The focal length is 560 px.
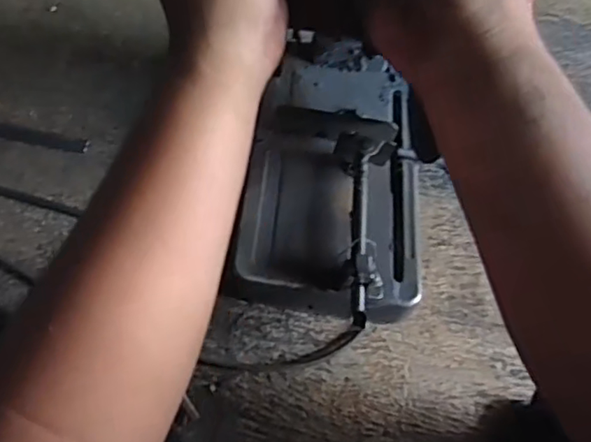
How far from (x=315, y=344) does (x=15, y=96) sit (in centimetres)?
62.6

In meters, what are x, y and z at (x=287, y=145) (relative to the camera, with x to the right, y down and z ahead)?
(-0.015, -0.115, 0.840)

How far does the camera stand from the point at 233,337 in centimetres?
77.5

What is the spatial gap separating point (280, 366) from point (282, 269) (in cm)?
13.0

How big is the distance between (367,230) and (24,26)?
2.333ft

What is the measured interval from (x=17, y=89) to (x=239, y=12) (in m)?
0.781

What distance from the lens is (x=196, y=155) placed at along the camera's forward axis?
0.863 ft

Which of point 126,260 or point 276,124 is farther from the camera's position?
point 276,124

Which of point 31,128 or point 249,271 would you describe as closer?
point 249,271

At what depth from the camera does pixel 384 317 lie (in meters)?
0.780

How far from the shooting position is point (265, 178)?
0.820 metres

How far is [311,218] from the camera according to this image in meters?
0.795

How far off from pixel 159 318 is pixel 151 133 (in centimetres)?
8.8

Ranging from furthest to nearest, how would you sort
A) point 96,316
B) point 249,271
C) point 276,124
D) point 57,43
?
point 57,43, point 276,124, point 249,271, point 96,316

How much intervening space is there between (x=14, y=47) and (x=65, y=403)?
87.2cm

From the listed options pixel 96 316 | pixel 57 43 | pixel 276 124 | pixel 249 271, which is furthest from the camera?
pixel 57 43

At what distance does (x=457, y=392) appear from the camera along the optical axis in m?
0.790

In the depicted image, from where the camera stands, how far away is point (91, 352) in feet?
0.810

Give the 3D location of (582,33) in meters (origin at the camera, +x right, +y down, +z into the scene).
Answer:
(0.554, -0.370, 1.144)

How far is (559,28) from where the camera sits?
1134 mm

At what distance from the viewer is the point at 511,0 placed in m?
0.259

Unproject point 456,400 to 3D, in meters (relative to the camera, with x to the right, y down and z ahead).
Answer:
(0.203, 0.229, 0.787)
